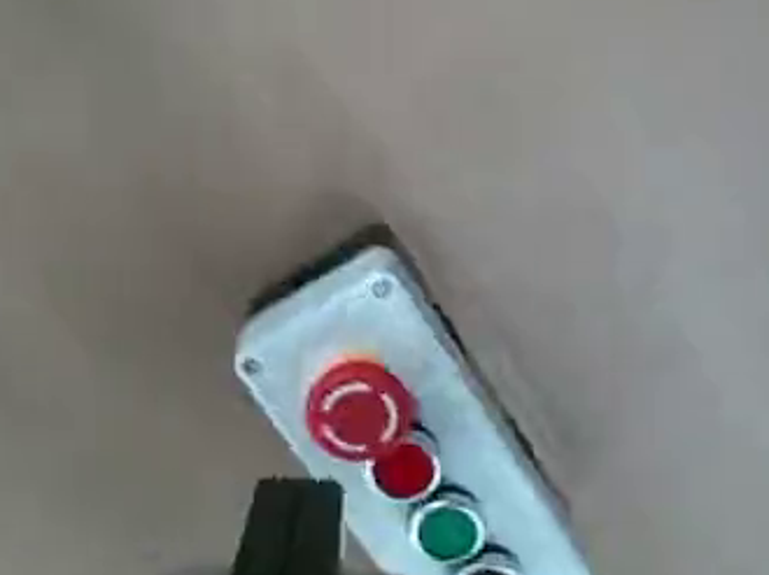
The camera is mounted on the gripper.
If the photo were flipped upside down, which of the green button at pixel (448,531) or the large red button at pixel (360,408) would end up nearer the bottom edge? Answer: the large red button
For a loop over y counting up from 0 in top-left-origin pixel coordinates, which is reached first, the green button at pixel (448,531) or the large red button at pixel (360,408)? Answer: the large red button
